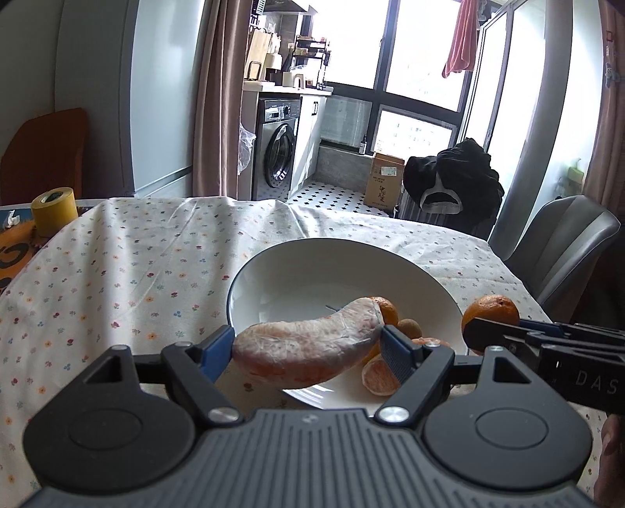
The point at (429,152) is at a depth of 243.1 cm.
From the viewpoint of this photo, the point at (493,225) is 109.5 cm away.
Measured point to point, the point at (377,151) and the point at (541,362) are 277.5 cm apart.
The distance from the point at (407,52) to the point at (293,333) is 278.4 cm.
